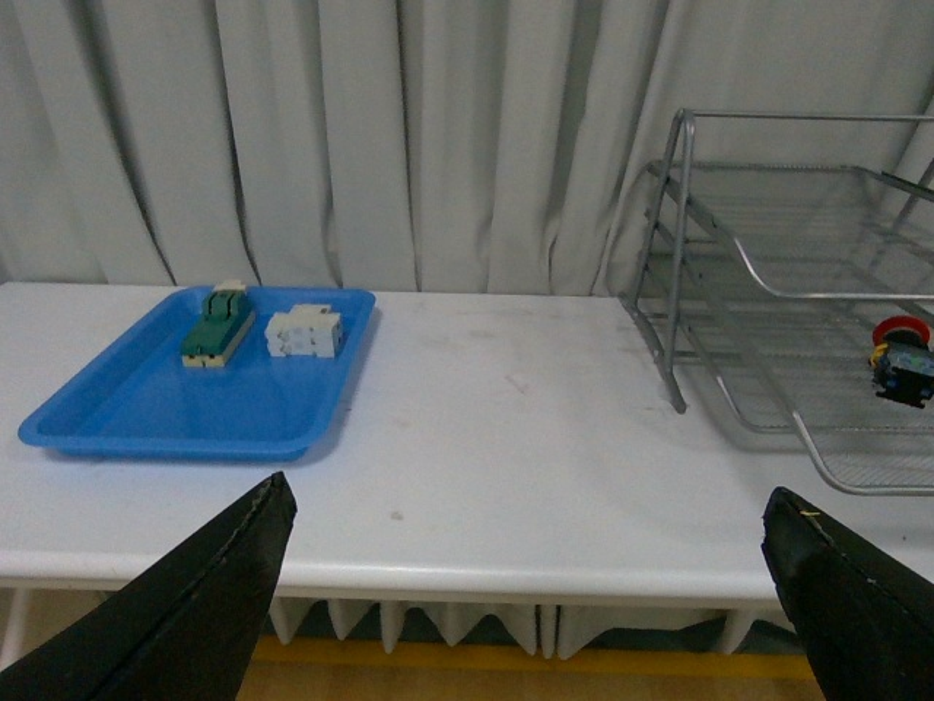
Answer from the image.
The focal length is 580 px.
Relative to where the hand is now, is the rack at (750, 263) left or right?
right
I need the approach-axis distance from the fingertips to the rack at (750, 263).
13in
